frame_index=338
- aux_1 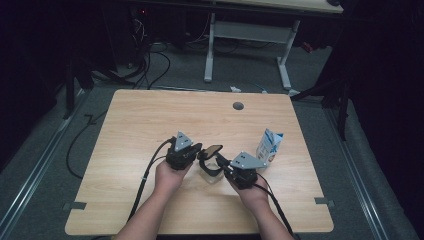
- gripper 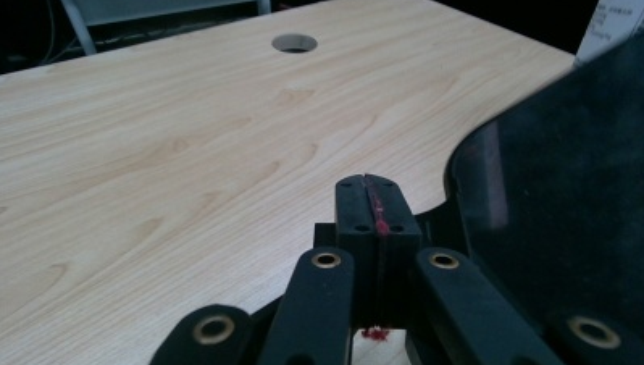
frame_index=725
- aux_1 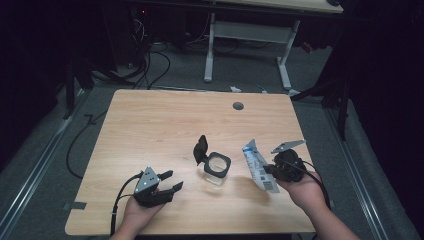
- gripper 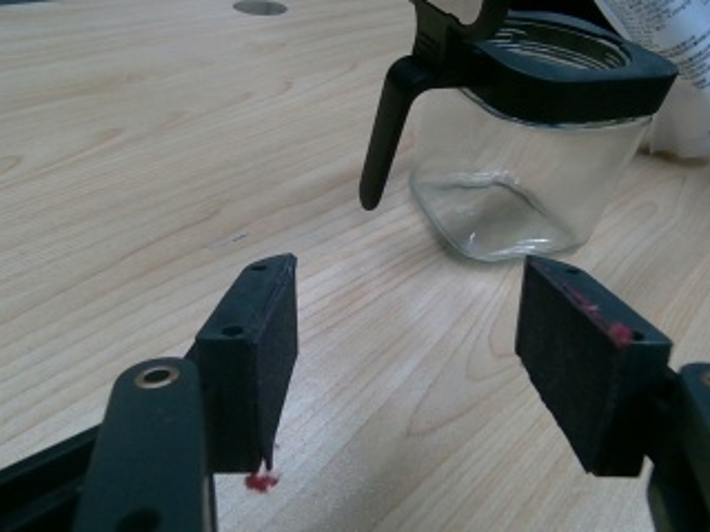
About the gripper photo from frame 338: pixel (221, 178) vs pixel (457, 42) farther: pixel (457, 42)
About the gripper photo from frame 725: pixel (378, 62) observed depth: 370 mm
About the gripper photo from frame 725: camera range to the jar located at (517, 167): 189 mm
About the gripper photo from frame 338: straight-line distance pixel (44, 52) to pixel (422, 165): 1666 mm
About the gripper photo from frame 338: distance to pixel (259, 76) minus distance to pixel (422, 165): 78 mm
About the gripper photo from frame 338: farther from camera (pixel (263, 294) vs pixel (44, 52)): pixel (44, 52)
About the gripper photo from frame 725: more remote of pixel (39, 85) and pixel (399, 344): pixel (39, 85)
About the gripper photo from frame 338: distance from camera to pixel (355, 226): 82 mm
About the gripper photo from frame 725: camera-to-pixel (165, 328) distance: 165 mm
